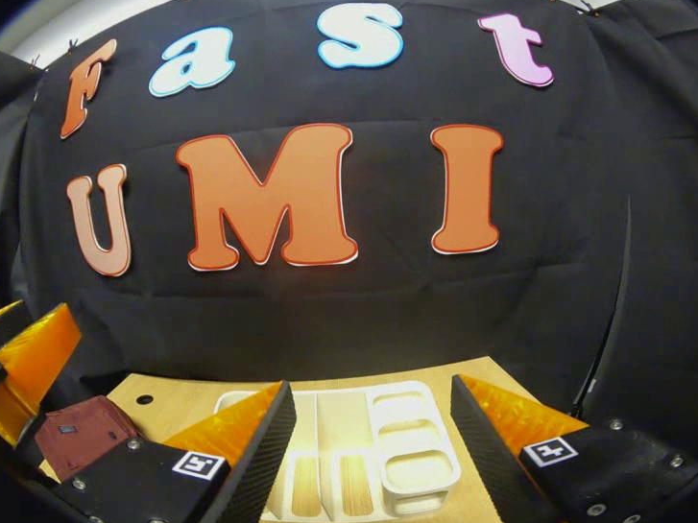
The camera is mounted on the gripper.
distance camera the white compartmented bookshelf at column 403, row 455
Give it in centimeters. 33.3 cm
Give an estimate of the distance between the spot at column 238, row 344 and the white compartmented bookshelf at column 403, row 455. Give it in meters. 0.504 m
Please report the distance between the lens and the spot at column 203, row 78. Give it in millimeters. 516 mm
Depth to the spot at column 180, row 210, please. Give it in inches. 23.0 in
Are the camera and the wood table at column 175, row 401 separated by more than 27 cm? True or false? True
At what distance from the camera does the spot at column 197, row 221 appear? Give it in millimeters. 586 mm
